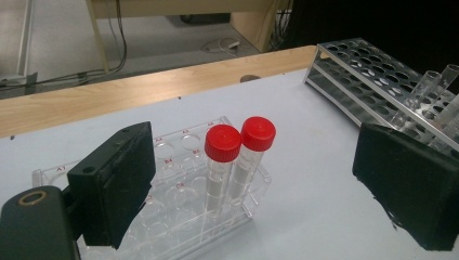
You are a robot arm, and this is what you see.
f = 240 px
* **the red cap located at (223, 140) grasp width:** 20 millimeters.
